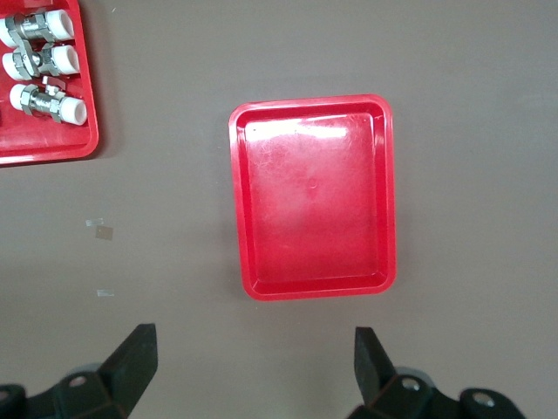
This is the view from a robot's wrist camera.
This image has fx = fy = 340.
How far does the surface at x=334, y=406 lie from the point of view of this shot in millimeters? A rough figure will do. 640 millimeters
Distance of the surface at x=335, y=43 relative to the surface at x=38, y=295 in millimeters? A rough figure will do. 689 millimeters
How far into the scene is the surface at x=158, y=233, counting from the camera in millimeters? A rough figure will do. 597 millimeters
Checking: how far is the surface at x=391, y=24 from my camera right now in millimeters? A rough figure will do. 547 millimeters
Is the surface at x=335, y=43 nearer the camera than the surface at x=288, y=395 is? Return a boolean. true
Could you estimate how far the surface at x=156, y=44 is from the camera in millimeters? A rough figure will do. 554 millimeters
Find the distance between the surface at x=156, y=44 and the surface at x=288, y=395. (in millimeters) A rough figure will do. 669 millimeters
